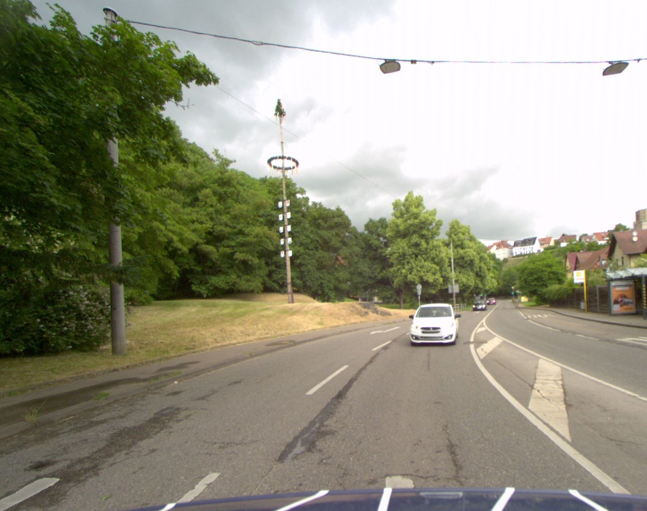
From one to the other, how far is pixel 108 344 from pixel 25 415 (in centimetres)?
553

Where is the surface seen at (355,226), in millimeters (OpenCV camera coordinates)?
(6278, -4977, 64887)

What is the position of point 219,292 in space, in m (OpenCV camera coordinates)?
(-10.45, 4.04, 40.53)

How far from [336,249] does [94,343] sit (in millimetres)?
58520

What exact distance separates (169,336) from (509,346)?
42.4 ft

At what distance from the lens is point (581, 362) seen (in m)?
7.98

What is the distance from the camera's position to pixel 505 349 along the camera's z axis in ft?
35.0

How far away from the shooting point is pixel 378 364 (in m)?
9.60

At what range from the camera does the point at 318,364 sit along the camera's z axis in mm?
10090

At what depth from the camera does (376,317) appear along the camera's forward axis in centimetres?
2940

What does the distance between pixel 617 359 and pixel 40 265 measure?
1360cm

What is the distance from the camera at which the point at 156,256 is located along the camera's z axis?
27.8 metres

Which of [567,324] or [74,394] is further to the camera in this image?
[567,324]

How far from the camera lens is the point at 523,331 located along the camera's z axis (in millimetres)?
16100

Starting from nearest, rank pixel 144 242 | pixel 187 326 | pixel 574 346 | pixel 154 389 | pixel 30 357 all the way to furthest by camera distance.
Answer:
pixel 154 389 < pixel 574 346 < pixel 30 357 < pixel 187 326 < pixel 144 242

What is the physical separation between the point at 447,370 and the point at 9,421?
312 inches

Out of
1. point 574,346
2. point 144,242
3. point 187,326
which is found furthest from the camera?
point 144,242

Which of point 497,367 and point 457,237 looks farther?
point 457,237

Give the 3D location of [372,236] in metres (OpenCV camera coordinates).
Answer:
(8.98, -3.26, 62.68)

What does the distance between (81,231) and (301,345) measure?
863cm

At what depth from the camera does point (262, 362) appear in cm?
1104

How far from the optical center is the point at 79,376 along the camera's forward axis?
9.36m

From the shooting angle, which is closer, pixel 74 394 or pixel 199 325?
pixel 74 394
